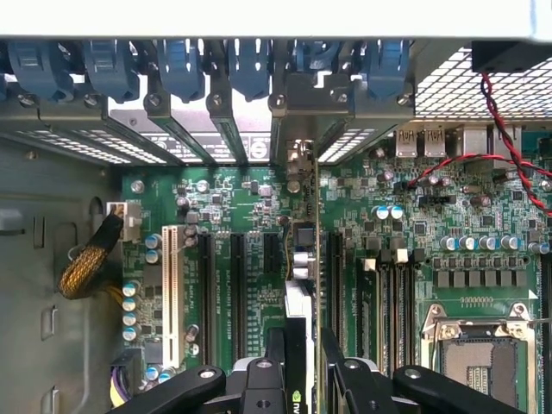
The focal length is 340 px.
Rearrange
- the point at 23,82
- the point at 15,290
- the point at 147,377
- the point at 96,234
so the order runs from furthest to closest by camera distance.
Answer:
1. the point at 147,377
2. the point at 96,234
3. the point at 15,290
4. the point at 23,82

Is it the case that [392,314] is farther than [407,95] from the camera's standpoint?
Yes

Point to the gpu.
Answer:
(299, 323)

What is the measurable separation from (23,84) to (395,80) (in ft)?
0.361

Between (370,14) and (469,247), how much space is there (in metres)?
0.193

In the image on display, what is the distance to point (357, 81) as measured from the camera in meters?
0.108

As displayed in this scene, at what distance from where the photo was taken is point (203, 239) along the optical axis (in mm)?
216

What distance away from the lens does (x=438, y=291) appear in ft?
0.727

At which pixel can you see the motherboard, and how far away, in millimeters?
(233,207), 220 millimeters

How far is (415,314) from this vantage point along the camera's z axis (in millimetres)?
220

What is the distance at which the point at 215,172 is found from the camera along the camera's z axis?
220mm

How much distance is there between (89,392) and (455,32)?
9.16 inches

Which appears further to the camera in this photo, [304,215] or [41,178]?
[304,215]

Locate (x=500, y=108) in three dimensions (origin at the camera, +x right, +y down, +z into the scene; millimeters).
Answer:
(111, -51, 166)

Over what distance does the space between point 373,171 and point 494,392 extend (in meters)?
0.167

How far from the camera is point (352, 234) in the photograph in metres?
0.221

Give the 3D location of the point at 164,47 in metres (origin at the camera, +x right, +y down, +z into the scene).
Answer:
(-0.031, -0.046, 0.095)

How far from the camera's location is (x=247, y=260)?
219mm

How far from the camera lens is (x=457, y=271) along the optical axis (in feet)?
0.724
